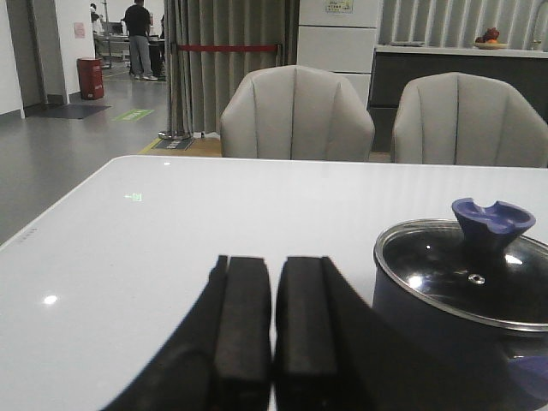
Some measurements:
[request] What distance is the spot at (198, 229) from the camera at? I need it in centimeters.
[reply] 59.6 centimeters from the camera.
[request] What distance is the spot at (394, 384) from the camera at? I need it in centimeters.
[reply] 6.5 centimeters from the camera.
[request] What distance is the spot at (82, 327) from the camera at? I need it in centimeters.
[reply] 39.9 centimeters from the camera.
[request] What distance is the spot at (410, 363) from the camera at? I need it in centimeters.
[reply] 7.0 centimeters from the camera.
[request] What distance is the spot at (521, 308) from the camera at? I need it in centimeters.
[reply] 29.7 centimeters from the camera.
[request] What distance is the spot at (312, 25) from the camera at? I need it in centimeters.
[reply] 303.4 centimeters from the camera.
